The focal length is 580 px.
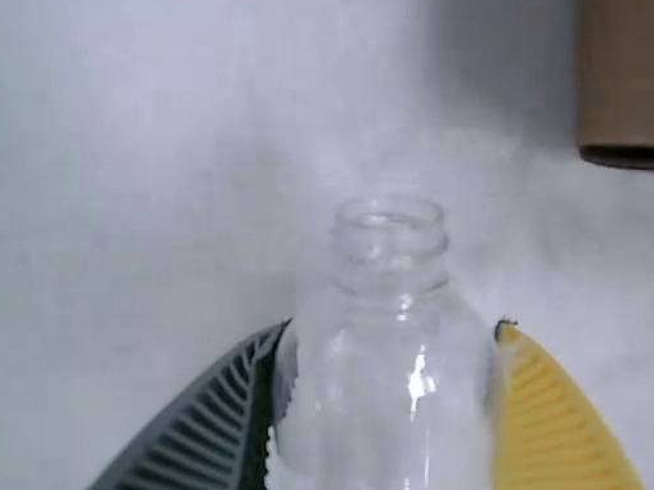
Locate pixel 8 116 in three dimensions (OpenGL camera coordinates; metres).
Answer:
(-0.091, 0.037, -0.172)

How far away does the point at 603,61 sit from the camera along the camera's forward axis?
125 mm

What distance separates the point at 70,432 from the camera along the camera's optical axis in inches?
7.15

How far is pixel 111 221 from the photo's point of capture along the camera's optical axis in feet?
0.562

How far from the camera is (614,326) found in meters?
0.155

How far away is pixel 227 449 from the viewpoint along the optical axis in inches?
4.44

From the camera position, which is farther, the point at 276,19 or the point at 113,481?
the point at 276,19

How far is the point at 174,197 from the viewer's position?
168 millimetres

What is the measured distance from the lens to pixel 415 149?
0.514 feet

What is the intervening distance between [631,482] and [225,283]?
0.368ft

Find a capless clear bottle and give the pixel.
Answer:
(390, 394)

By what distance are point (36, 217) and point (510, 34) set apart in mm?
142

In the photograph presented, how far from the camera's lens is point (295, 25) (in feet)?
0.513

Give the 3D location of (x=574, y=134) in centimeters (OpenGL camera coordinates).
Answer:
(6.5, 2.9, -15.0)

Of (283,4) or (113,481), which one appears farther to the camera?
(283,4)

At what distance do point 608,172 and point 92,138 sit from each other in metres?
0.142

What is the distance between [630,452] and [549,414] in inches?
2.36
